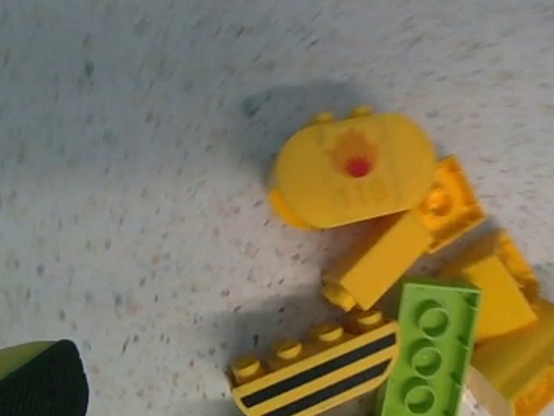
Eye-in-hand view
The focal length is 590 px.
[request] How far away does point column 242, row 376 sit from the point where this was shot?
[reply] Roughly 209 mm from the viewpoint.
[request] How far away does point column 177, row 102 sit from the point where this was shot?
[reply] Roughly 241 mm from the viewpoint.
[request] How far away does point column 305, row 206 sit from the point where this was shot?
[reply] Roughly 213 mm from the viewpoint.
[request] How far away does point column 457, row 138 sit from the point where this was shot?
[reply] Roughly 257 mm from the viewpoint.
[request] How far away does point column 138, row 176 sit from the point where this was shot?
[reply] Roughly 237 mm from the viewpoint.
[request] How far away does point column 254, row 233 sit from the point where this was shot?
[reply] Roughly 241 mm from the viewpoint.
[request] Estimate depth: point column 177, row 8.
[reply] Point column 177, row 8 sits about 244 mm away.
